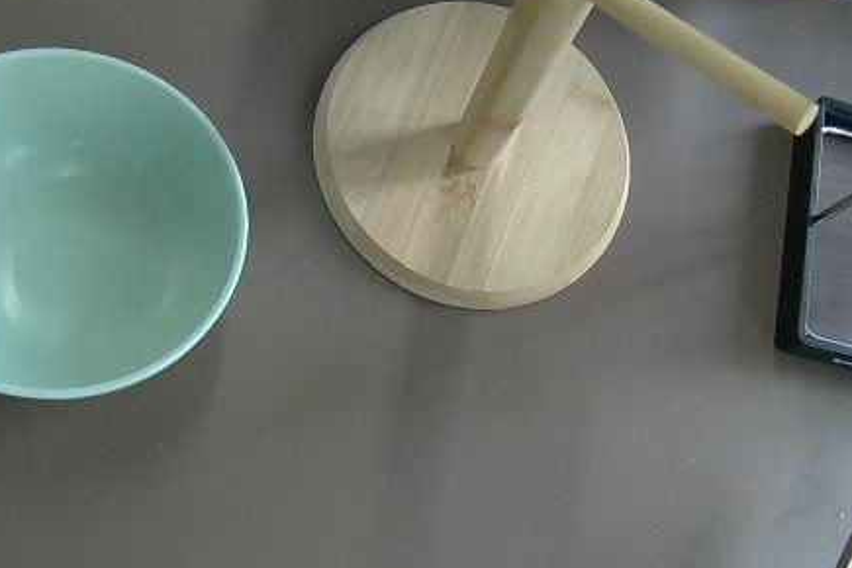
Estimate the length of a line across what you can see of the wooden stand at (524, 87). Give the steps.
Real size ≈ 12.7 cm
Edges: (468, 3), (616, 225)
Size in the image = sqrt((616 - 468)^2 + (225 - 3)^2) = 267 px
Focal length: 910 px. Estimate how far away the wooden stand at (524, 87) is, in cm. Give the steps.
Depth = focal length * real size / size in the image = 910 * 12.7 / 267 = 43.3 cm
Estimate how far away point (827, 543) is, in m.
0.423
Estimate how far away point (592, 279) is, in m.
0.428
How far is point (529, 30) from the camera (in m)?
0.315
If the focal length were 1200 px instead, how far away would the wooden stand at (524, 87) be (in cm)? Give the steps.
Depth = focal length * real size / size in the image = 1200 * 12.7 / 267 = 57.1 cm
